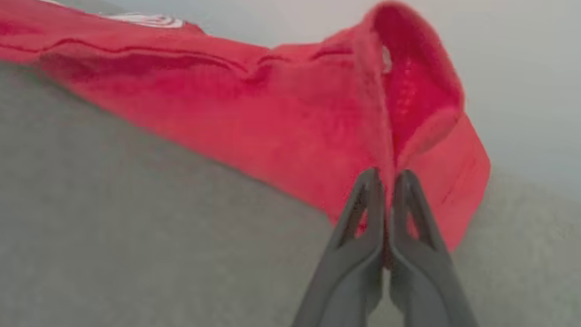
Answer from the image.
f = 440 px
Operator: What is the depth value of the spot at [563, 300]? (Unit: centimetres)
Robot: 20
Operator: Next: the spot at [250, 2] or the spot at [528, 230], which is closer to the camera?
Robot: spot at [528, 230]
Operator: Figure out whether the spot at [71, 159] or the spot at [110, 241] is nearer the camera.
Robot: spot at [110, 241]
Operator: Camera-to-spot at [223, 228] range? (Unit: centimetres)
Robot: 25
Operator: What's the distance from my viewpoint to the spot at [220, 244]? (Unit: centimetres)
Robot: 25
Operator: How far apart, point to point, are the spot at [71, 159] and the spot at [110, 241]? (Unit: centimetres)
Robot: 8
